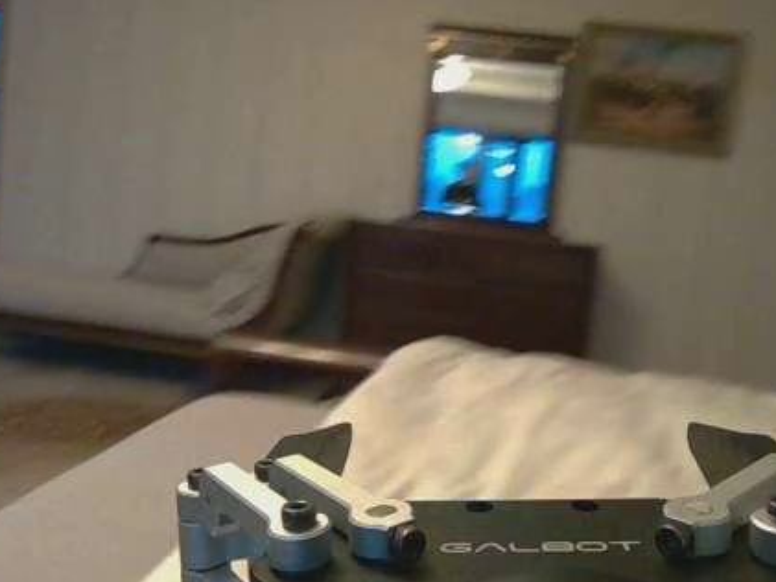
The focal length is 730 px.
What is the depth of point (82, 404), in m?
2.905
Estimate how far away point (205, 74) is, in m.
3.820
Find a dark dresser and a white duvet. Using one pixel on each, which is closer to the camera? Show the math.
Dark dresser: at (498, 288), depth ≈ 329.0 cm
White duvet: at (458, 422), depth ≈ 120.7 cm
Depths: 120.7 < 329.0
Answer: white duvet
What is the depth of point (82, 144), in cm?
388.6
